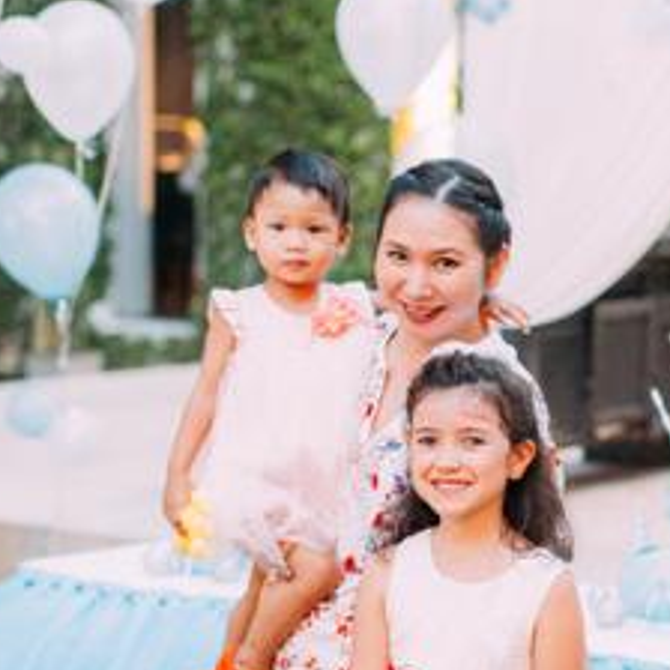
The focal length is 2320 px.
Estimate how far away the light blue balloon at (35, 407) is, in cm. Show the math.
Endpoints: (32, 381), (32, 439)
True size ≈ 13.0 cm
Apparent size = 439 - 381 = 58 px
Depth = focal length × true size / apparent size = 2320 × 13.0 / 58 = 520.0 cm
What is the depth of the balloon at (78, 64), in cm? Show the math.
Endpoints: (78, 0), (78, 145)
True size ≈ 29.6 cm
Apparent size = 145 - 0 = 145 px
Depth = focal length × true size / apparent size = 2320 × 29.6 / 145 = 473.6 cm
